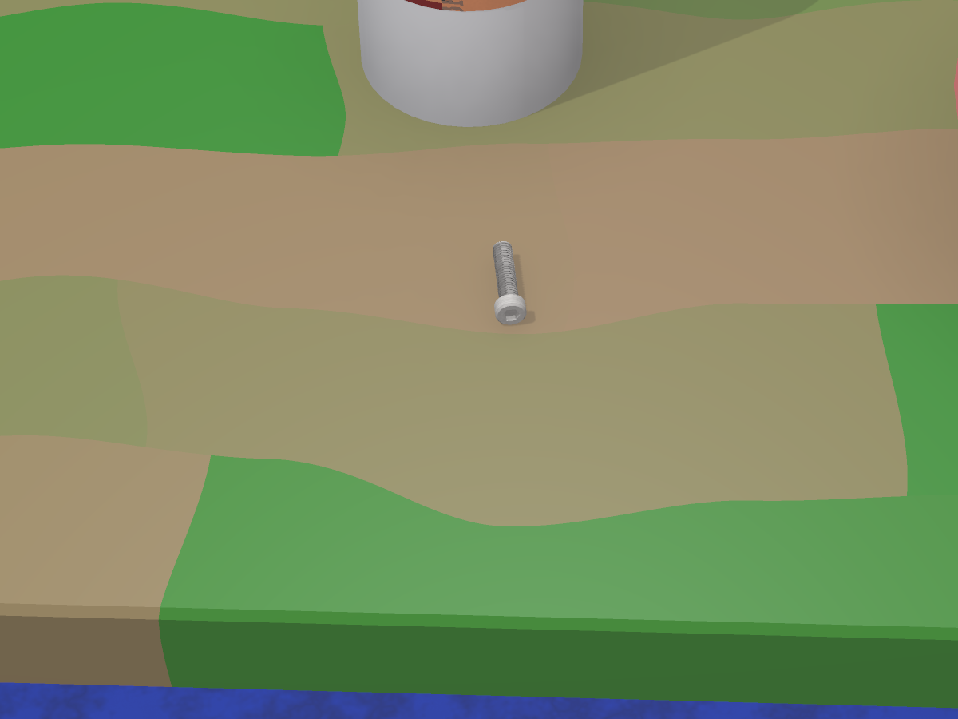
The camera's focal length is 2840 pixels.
[request] What distance is the bolt at pixel (507, 286) from the camera at?
[reply] 701 mm
[request] I want to know how far the spot at (484, 86) is from the camera.
[reply] 738 mm
[request] What is the distance between the camera and the spot at (578, 36)?
[reply] 753 mm
[request] what is distance of the spot at (190, 310) to the camera
[reply] 705 mm
[request] The spot at (488, 28) is how far from the camera?
[reply] 723 mm
[request] For this image, determine the depth of the spot at (400, 419).
[reply] 680 mm
[request] I'd like the distance from the camera to the spot at (490, 77).
[reply] 736 mm
